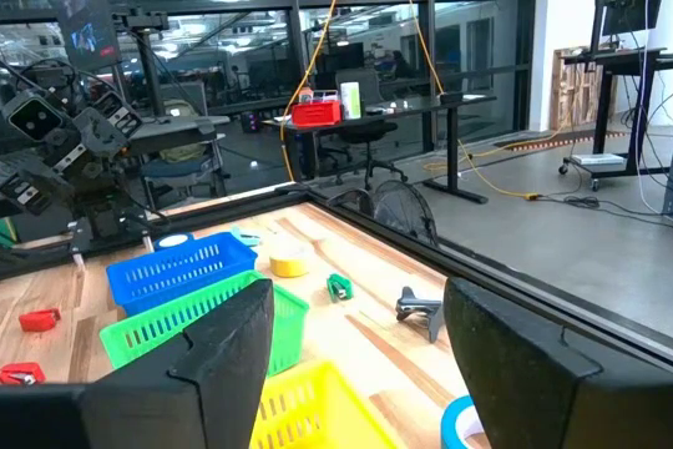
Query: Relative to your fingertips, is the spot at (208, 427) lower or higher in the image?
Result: lower
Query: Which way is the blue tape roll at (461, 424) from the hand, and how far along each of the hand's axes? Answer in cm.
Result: right 8.1, down 16.2 and forward 10.8
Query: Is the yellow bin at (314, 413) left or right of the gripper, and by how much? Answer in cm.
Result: left 1.8
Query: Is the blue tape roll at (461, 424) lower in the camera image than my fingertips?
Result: yes
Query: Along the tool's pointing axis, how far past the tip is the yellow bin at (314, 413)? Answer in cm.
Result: 12.1
